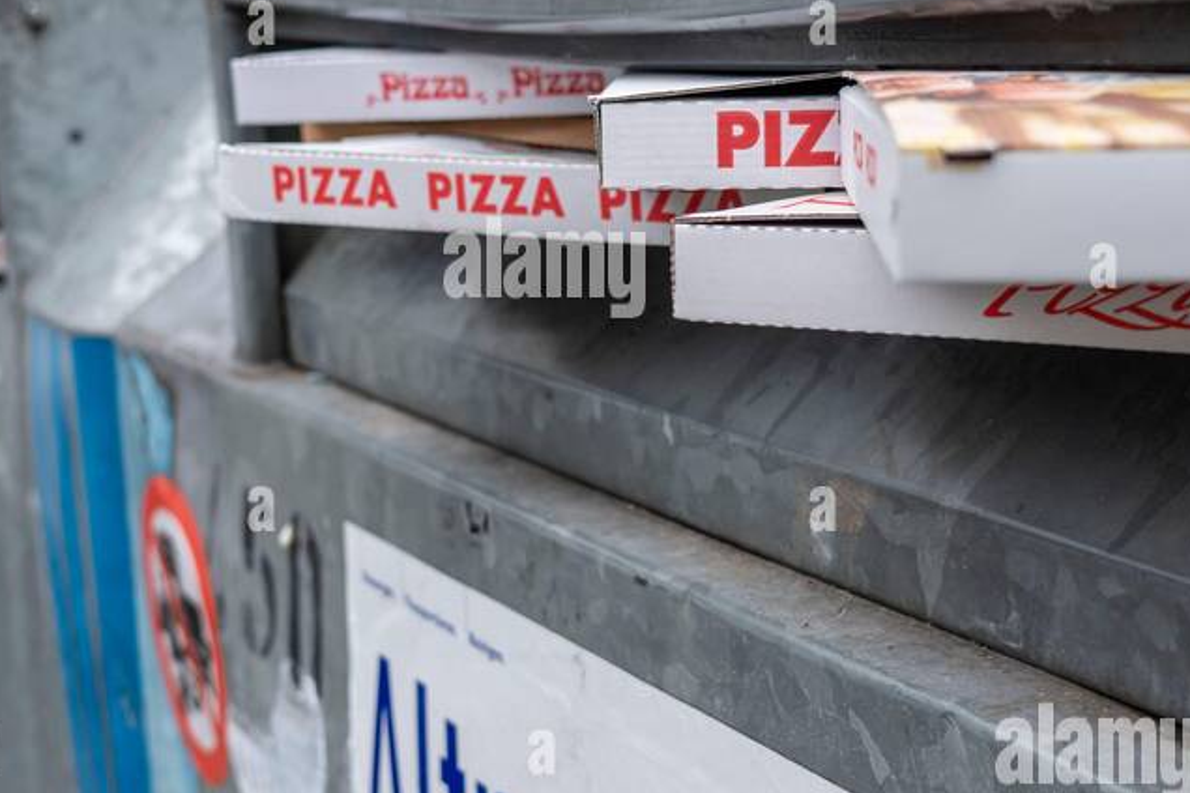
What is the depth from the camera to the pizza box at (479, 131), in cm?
172.5
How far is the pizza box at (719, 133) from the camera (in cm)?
117.3
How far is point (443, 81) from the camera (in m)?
1.76
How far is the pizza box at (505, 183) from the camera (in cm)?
154.0
